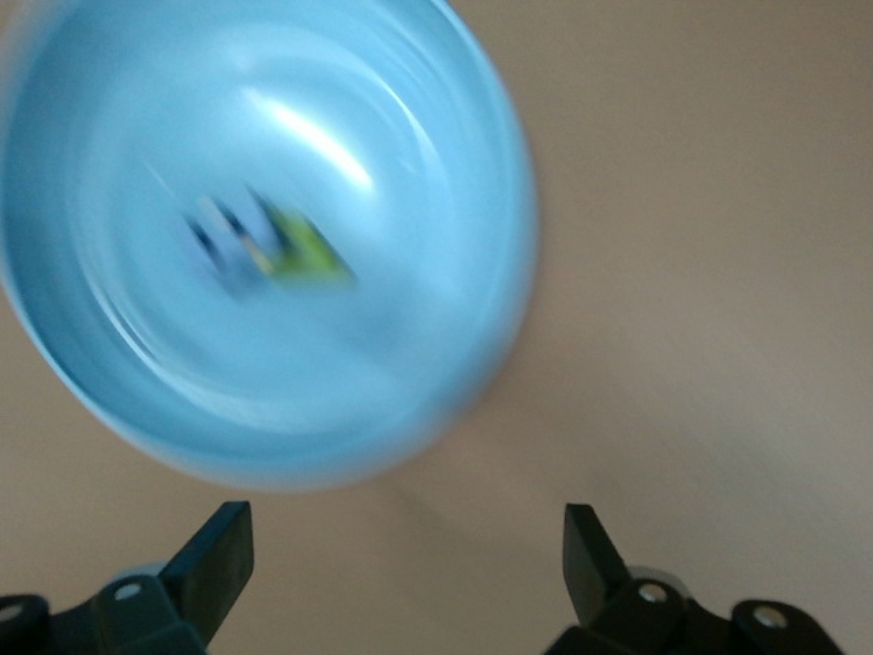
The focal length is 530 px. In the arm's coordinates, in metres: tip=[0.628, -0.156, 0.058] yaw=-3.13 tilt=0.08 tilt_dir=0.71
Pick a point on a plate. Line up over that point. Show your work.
Plate: at (409, 355)
Going straight down, the gripper lands at: (424, 460)
Offset right in the image ≈ -0.003 m
Offset up in the image ≈ 0.047 m
Image right, in the arm's axes = (cos(yaw), sin(yaw)) = (cos(-3.13), sin(-3.13)) = (-1.000, -0.012)
Image up, in the arm's axes = (-sin(yaw), cos(yaw)) = (0.012, -1.000)
Move = offset right × image right + offset up × image up = -0.003 × (-1.000, -0.012) + 0.047 × (0.012, -1.000) = (0.004, -0.047) m
Goal = tip + move = (0.628, -0.156) + (0.004, -0.047) = (0.632, -0.203) m
Length of the move = √(0.004² + (-0.047)²) = 0.047 m
Lined up already (within 0.02 m)? 0.047 ≥ 0.02, so no
